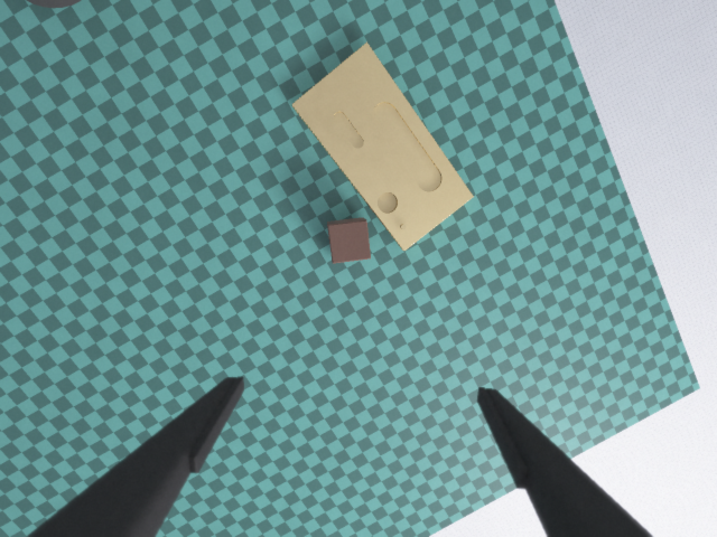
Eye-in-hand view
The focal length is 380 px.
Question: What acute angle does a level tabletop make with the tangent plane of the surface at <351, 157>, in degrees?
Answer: 0

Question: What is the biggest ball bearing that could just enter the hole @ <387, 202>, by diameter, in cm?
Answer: 2.0

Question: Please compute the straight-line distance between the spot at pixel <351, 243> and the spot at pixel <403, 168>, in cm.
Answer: 8.9

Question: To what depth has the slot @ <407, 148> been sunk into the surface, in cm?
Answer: 0.3

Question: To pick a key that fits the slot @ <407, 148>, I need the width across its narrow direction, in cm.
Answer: 2.5

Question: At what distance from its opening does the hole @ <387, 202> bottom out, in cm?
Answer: 0.8

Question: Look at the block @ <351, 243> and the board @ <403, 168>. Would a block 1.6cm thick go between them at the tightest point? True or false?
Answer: false

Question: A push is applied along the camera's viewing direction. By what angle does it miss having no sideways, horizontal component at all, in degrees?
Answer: 13

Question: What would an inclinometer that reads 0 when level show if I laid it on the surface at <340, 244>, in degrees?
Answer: 0

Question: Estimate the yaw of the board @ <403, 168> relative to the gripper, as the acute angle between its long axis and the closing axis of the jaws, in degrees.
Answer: 50

